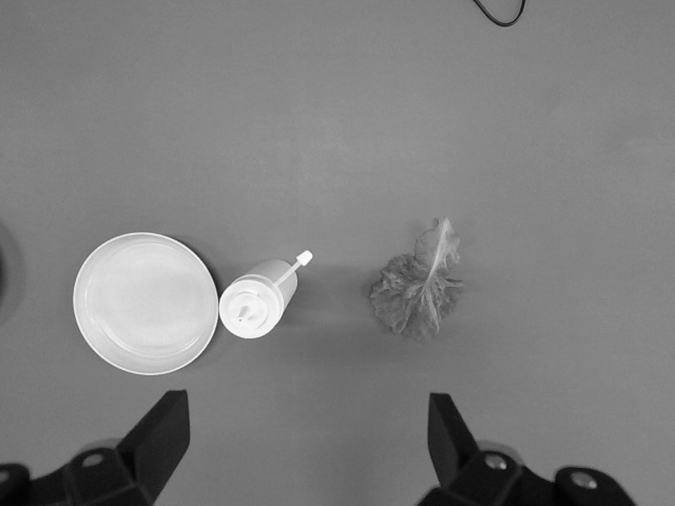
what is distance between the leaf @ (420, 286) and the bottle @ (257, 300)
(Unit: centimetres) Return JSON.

{"answer_cm": 25.0}

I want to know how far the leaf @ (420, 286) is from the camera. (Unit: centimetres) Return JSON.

{"answer_cm": 55.8}

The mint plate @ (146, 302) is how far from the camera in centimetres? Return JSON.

{"answer_cm": 57.0}

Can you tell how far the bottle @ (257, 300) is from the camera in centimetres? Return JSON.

{"answer_cm": 39.8}

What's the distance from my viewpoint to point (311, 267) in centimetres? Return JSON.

{"answer_cm": 57.1}

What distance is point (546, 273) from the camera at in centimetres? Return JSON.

{"answer_cm": 57.2}

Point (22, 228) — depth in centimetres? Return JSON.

{"answer_cm": 56.6}

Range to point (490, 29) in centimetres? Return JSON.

{"answer_cm": 53.4}

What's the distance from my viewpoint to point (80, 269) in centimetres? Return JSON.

{"answer_cm": 54.6}

